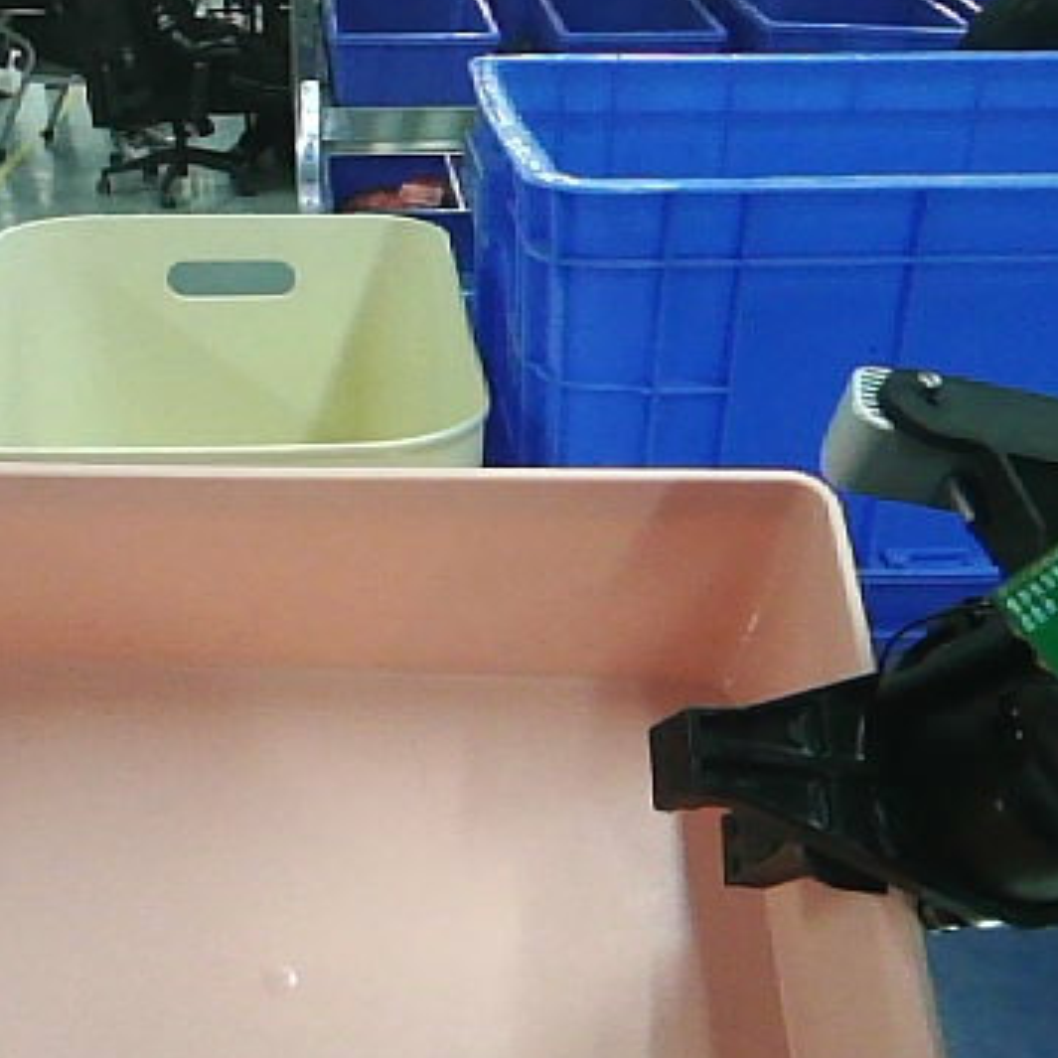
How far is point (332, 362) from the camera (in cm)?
90.1
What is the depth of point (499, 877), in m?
0.460
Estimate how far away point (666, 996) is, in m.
0.436
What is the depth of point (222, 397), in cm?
90.4
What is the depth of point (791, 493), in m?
0.436
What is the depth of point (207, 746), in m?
0.490
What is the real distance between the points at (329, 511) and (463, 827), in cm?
11.2
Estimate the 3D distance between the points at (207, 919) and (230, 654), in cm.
9.4
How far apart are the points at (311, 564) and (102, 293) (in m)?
0.472
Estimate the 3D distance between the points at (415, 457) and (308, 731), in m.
0.121
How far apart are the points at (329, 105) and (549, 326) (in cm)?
268.0
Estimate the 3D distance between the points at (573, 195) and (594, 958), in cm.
27.2
